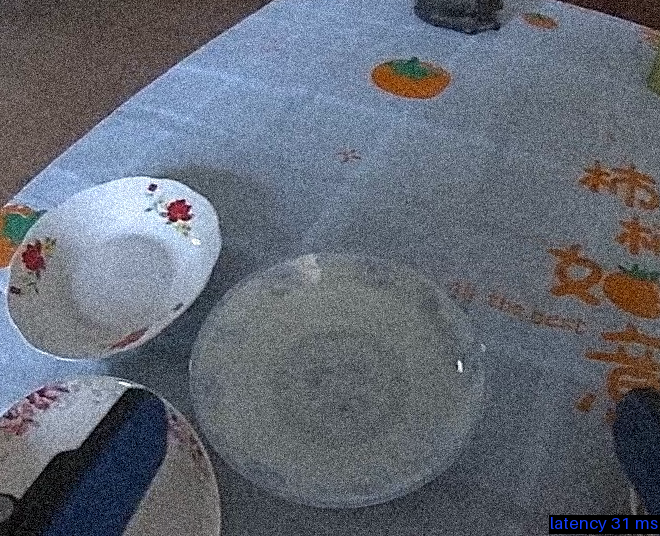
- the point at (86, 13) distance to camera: 2.96 m
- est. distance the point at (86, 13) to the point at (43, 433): 3.44 m
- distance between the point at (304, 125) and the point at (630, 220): 0.32 m
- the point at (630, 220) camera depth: 0.42 m
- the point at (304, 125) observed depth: 0.53 m
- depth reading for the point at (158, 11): 2.83 m
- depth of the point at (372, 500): 0.26 m
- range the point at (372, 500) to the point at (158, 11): 3.21 m
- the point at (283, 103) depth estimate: 0.56 m
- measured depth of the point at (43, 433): 0.31 m
